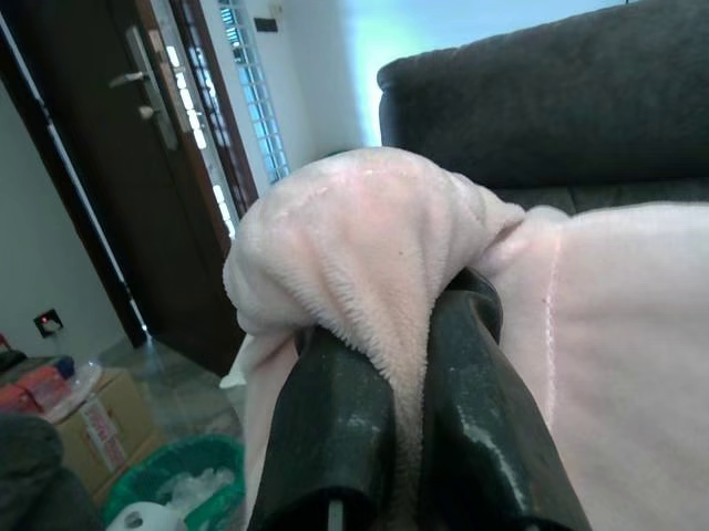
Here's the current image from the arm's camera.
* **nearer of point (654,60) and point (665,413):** Point (665,413).
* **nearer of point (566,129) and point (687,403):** Point (687,403).
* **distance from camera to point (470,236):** 0.087 metres.
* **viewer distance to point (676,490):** 0.083 metres.
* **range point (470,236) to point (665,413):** 0.053 metres.
